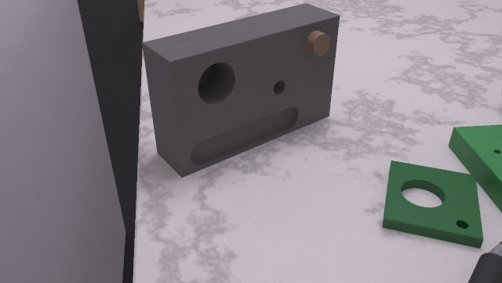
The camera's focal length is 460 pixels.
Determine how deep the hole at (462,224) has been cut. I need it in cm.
approx. 0.6 centimeters

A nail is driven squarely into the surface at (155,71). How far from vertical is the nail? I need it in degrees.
approx. 90 degrees

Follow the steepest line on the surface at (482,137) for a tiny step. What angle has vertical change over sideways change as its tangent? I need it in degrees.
approx. 0 degrees

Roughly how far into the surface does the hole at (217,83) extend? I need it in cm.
approx. 3.8 centimeters

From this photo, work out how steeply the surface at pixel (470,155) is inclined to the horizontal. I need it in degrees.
approx. 90 degrees

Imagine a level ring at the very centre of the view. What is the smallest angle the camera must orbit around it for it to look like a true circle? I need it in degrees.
approx. 57 degrees

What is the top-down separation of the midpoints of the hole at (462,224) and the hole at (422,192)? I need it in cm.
approx. 4.0 centimeters

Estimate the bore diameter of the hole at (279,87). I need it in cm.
approx. 1.4 centimeters

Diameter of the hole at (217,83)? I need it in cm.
approx. 3.7 centimeters

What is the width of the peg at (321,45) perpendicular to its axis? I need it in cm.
approx. 2.1 centimeters

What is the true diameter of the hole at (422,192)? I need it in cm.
approx. 3.5 centimeters

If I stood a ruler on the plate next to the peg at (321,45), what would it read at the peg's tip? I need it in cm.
approx. 1.0 centimeters

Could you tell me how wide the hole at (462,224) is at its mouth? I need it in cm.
approx. 0.9 centimeters

